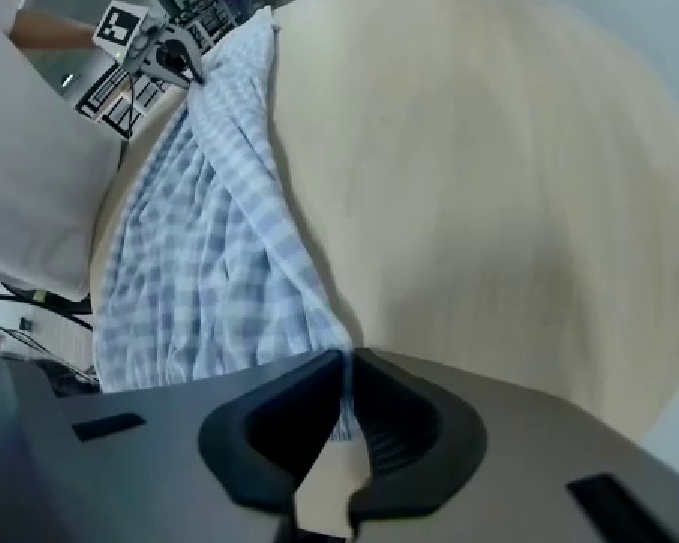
Q1. What's the z-distance of the spot at pixel [409, 258] from the camera in cm?
A1. The estimated depth of the spot at pixel [409, 258] from the camera is 11.7 cm.

Q2. Camera-to-spot at pixel [185, 186] range in cm?
A2. From the viewpoint of this photo, the spot at pixel [185, 186] is 19.3 cm away.

Q3. What distance separates the spot at pixel [424, 86] from the camera in cm?
A3. Seen from the camera, the spot at pixel [424, 86] lies at a depth of 14.5 cm.

Q4. Checking: how far is the spot at pixel [336, 291] from my camera right now in cm?
A4. From the viewpoint of this photo, the spot at pixel [336, 291] is 12.5 cm away.

